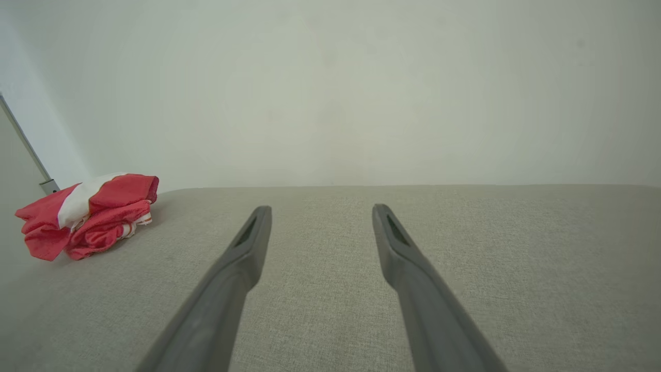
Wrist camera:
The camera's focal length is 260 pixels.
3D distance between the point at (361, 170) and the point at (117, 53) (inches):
31
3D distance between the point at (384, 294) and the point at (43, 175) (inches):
49
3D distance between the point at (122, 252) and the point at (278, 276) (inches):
11
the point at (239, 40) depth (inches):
24
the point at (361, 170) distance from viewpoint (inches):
26
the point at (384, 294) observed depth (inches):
9
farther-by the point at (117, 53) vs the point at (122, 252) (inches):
14
